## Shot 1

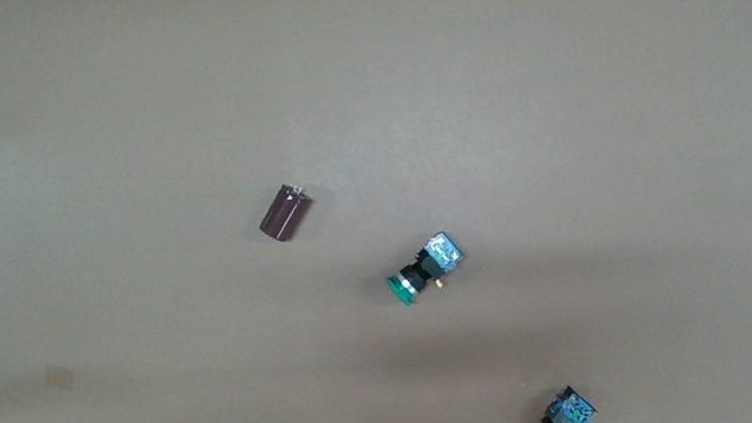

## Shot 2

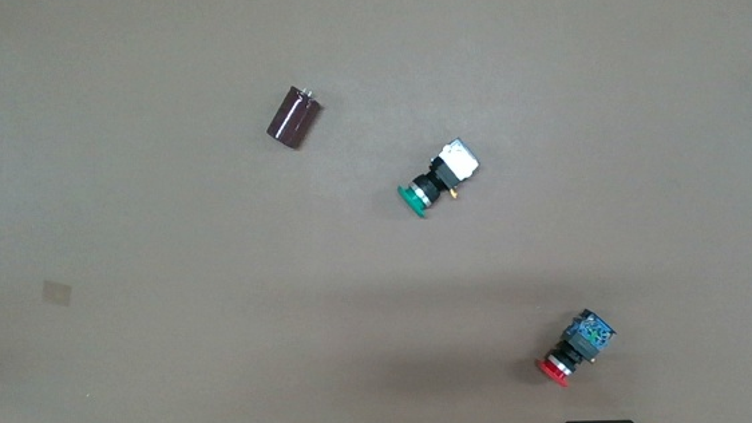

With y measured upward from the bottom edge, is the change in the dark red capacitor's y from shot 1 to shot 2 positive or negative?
positive
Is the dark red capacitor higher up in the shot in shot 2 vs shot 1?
yes
